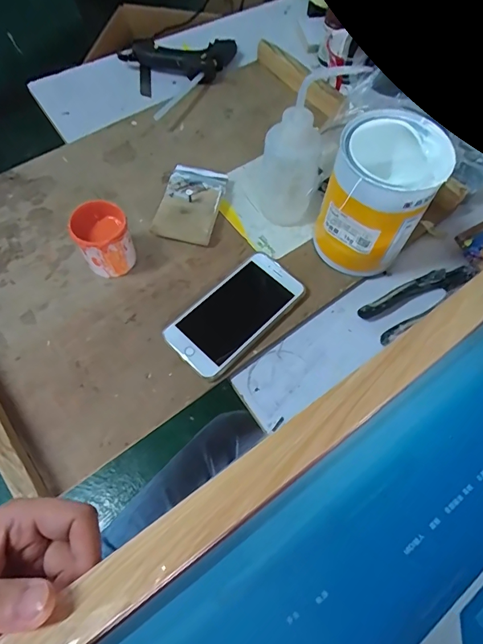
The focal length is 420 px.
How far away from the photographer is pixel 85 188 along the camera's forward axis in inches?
21.25

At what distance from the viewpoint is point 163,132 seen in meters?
0.595

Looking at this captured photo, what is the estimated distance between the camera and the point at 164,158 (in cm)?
58.8

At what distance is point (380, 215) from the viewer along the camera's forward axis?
42.8cm

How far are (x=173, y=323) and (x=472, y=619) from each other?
0.340m

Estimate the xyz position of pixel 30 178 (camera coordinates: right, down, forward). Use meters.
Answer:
(-0.272, -0.185, 0.537)

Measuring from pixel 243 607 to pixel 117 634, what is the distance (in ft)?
0.241

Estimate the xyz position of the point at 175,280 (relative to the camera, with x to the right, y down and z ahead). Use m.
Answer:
(-0.076, -0.048, 0.482)

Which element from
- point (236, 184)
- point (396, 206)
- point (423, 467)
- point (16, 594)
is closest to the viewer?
point (16, 594)

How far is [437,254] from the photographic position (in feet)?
1.688

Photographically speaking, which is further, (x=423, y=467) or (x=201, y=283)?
(x=201, y=283)

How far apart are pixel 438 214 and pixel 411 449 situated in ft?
1.255

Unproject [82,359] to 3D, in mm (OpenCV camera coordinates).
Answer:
(-165, 39, 434)

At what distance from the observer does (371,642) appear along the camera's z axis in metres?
0.240

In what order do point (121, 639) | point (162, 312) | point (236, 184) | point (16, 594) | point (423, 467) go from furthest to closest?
1. point (236, 184)
2. point (162, 312)
3. point (423, 467)
4. point (121, 639)
5. point (16, 594)

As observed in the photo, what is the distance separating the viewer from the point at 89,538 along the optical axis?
264mm

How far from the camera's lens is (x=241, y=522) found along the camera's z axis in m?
0.269

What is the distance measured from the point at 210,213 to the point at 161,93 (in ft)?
0.924

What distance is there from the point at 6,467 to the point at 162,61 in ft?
2.071

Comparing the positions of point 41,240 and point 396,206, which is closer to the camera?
point 396,206

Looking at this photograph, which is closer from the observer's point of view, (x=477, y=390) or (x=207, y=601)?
(x=207, y=601)

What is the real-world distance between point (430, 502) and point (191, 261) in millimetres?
344

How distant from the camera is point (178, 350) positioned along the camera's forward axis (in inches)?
17.19
